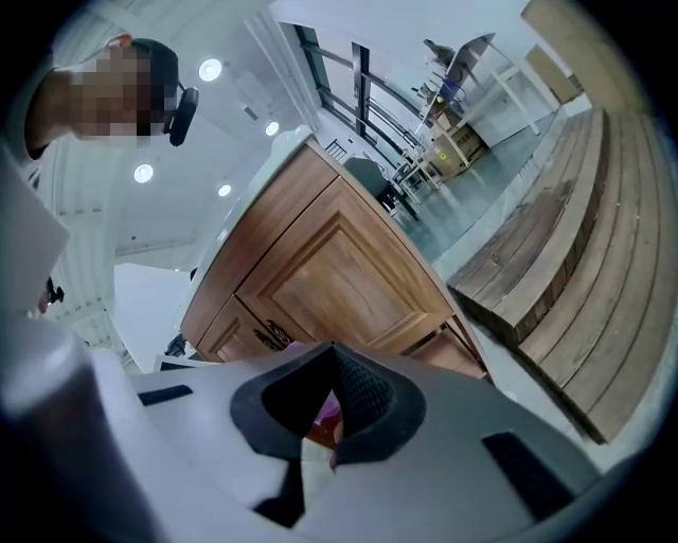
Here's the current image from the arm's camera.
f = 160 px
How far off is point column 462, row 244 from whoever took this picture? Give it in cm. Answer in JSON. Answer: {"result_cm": 55}
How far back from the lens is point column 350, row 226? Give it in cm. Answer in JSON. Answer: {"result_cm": 22}
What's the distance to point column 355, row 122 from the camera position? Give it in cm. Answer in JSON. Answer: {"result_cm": 382}
